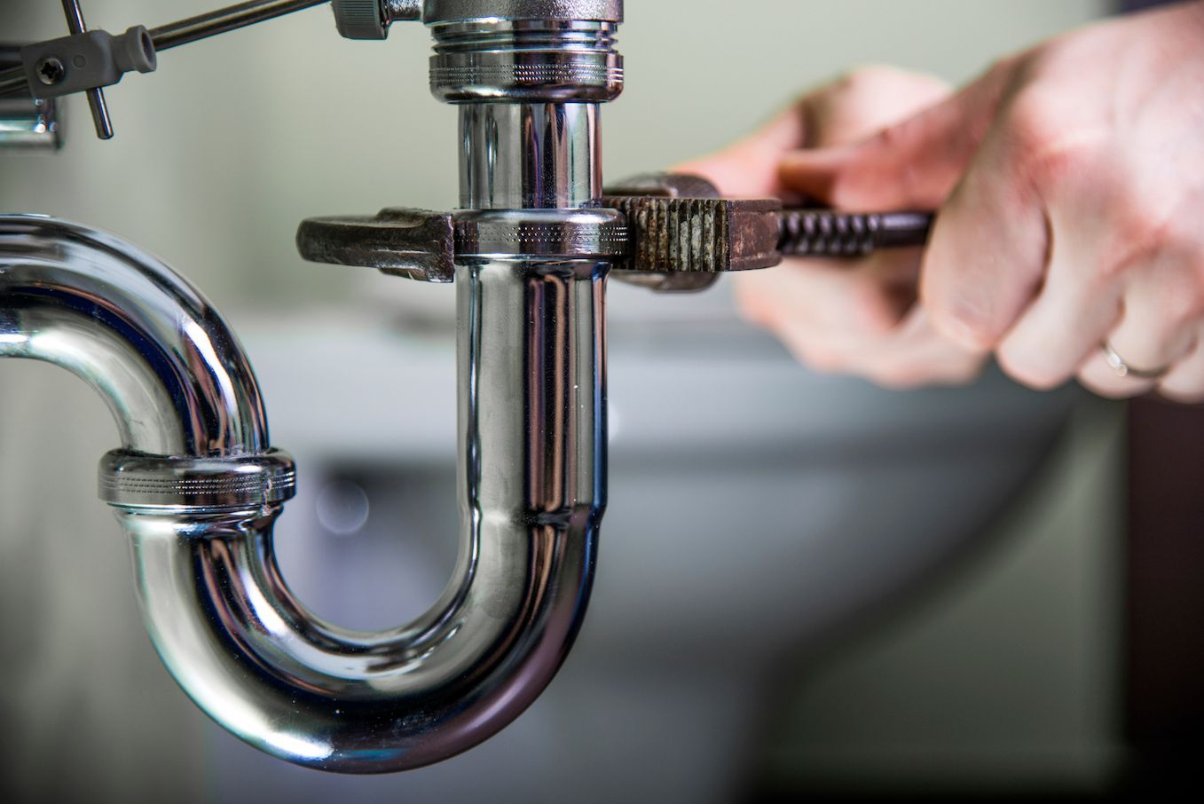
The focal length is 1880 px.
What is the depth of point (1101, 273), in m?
0.554
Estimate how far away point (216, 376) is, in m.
0.420
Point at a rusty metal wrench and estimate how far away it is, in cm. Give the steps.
Location: (737, 232)
Edges: (602, 202), (927, 233)
Span in pixels = √((927 − 602)² + (233 − 202)²) = 326 px
True span ≈ 7.4 cm
Distance from the camera = focal length × true span / span in pixels = 1880 × 7.4 / 326 = 42.7 cm
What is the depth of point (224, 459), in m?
0.418
